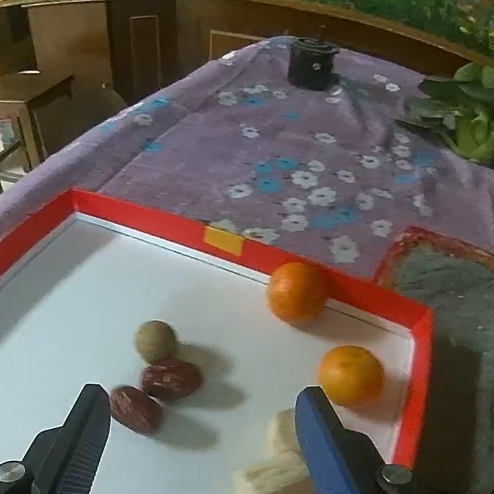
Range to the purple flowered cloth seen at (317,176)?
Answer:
34.6 centimetres
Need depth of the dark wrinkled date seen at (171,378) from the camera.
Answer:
18.9 centimetres
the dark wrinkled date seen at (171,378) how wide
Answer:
2.7 centimetres
